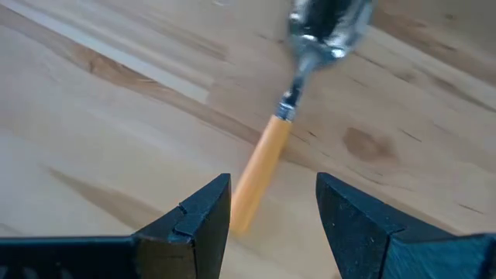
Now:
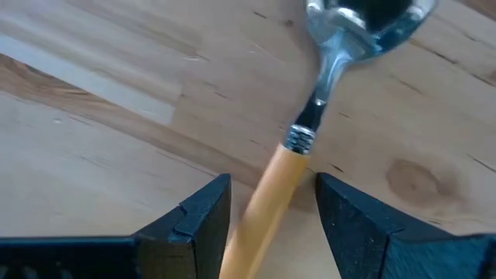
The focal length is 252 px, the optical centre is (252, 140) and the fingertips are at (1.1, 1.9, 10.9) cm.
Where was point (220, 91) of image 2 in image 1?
[238, 82]
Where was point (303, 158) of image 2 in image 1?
[288, 124]
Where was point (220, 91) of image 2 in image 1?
[238, 83]
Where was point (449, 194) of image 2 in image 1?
[386, 153]
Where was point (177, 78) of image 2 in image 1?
[212, 74]
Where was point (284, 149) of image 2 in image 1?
[275, 117]
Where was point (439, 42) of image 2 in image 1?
[371, 54]
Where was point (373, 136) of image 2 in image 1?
[333, 112]
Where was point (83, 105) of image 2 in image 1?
[153, 90]
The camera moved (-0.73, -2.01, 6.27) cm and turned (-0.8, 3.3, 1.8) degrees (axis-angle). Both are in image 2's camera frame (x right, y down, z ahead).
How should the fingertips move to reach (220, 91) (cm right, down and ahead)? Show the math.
In image 1: (238, 82)
Lens distortion: small
Without the rotation = (238, 82) rotated by (0.8, -3.3, -1.8) degrees = (221, 79)
Parallax in y = 79 - 91 = -12 px
Pixels from centre = 79 - 140 = -61 px
Depth = (focal length * move down - pixels from centre * move ahead) / parallax = (252 * (-2.01) - (-61) * 6.27) / (-12) = (-506.52 - (-382.47)) / (-12) = -124.05 / (-12) = 10.3 cm
Right of the camera = (x - centre x) * depth / focal length = (220 - 252) * 10.3 / 252 = -1.3 cm
Down from the camera = (y - centre y) * depth / focal length = (91 - 140) * 10.3 / 252 = -2.0 cm
Offset = (right, down, depth) - fingertips = (-1.3, -2.0, 10.3) - (1.1, 1.9, 10.9) = (-2.4, -3.9, -0.6) cm
Between the fingers? no
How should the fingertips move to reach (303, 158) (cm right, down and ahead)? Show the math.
In image 1: (288, 124)
Lens distortion: small
Without the rotation = (288, 124) rotated by (0.8, -3.3, -1.8) degrees = (273, 120)
Parallax in y = 120 - 158 = -38 px
Pixels from centre = 120 - 140 = -20 px
Depth = (focal length * move down - pixels from centre * move ahead) / parallax = (252 * (-2.01) - (-20) * 6.27) / (-38) = (-506.52 - (-125.4)) / (-38) = -381.12 / (-38) = 10.0 cm
Right of the camera = (x - centre x) * depth / focal length = (303 - 252) * 10.0 / 252 = 2.0 cm
Down from the camera = (y - centre y) * depth / focal length = (158 - 140) * 10.0 / 252 = 0.7 cm
Offset = (right, down, depth) - fingertips = (2.0, 0.7, 10.0) - (1.1, 1.9, 10.9) = (0.9, -1.2, -0.9) cm
Between the fingers? maybe
